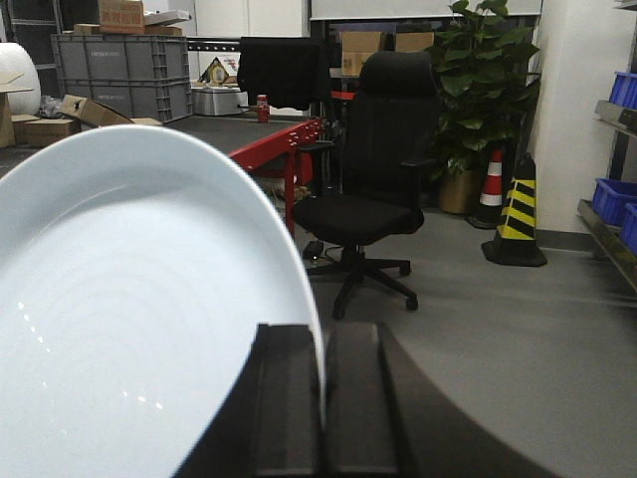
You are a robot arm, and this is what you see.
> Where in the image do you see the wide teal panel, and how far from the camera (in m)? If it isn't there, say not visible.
not visible
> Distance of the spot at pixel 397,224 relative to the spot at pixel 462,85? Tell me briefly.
Estimated: 1.25 meters.
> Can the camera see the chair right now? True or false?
true
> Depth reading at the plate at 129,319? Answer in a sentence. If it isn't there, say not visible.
The camera is 0.17 meters from the plate at 129,319.
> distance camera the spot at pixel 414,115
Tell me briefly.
About 2.26 meters.
